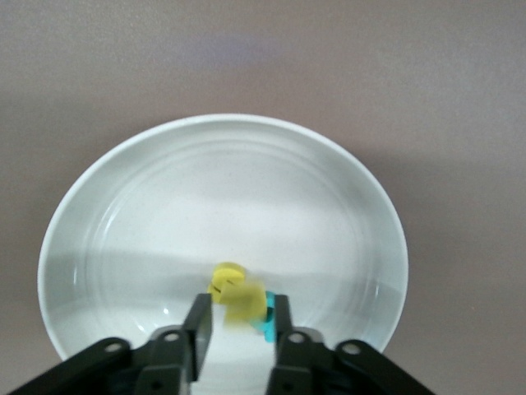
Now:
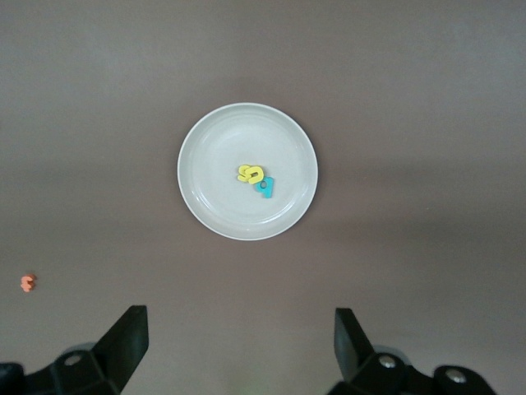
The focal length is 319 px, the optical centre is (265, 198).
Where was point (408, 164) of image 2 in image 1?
out of view
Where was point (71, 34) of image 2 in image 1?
out of view
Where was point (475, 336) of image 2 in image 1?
out of view
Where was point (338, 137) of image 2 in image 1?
[442, 223]
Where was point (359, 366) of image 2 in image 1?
on the gripper
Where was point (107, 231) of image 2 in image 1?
out of view
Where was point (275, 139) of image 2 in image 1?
[310, 212]
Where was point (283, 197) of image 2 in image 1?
hidden
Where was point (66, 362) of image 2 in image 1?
on the gripper
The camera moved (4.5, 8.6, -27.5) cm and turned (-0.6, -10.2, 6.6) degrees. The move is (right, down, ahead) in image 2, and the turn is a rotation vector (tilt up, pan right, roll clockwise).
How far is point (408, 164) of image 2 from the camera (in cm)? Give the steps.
In image 1: out of view, so can't triangulate
Estimated depth: about 46.0 cm
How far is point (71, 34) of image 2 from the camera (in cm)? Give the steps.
In image 1: out of view, so can't triangulate
Estimated depth: about 42.8 cm
